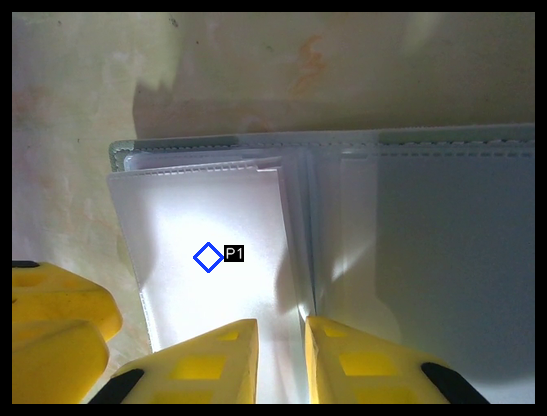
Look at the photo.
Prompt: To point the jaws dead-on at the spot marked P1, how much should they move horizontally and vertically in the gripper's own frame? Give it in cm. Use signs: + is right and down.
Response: -2.4, -1.4

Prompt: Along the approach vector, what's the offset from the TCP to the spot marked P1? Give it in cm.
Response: 1.8

